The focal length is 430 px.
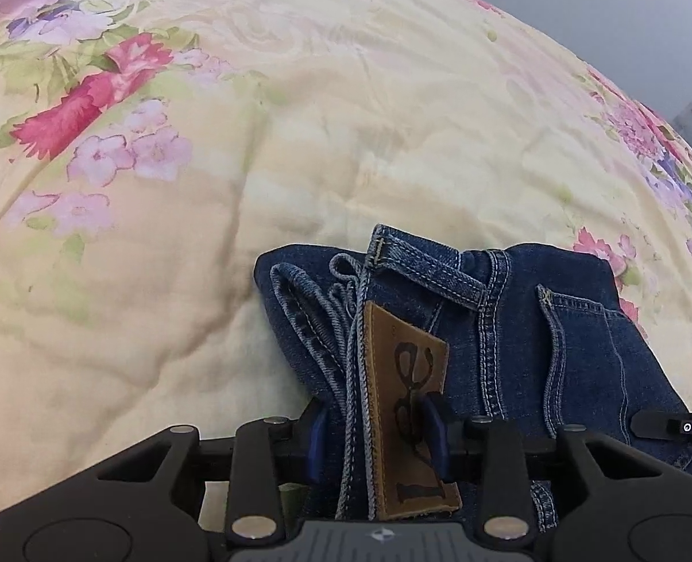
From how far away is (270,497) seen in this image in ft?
0.225

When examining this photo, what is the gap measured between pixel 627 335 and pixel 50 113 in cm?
36.2

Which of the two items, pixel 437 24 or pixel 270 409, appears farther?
pixel 437 24

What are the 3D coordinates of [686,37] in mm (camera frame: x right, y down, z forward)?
(1548, -1186, 1273)

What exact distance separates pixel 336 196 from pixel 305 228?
0.030 metres

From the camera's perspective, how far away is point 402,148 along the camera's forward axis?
0.855 ft

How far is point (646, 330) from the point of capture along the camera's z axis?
0.947ft

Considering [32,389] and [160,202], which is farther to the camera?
[160,202]

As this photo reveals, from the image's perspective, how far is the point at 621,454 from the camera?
0.239ft

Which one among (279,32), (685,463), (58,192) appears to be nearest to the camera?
(58,192)

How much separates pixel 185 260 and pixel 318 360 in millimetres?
70

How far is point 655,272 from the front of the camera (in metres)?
0.338

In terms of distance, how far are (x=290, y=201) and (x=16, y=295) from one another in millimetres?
131

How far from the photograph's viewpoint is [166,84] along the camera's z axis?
0.649 ft

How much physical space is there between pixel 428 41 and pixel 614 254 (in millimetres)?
274

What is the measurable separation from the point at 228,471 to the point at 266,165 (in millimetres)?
154

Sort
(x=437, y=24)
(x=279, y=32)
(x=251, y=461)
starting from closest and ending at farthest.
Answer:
1. (x=251, y=461)
2. (x=279, y=32)
3. (x=437, y=24)

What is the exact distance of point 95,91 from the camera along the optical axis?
0.189 m

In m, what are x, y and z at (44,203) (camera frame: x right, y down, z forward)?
(-0.127, -0.034, 0.145)

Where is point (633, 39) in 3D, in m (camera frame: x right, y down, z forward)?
(1.260, -1.126, 1.382)

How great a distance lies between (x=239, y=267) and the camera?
173 millimetres

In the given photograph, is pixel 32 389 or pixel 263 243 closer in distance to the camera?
pixel 32 389

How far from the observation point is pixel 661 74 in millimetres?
1483
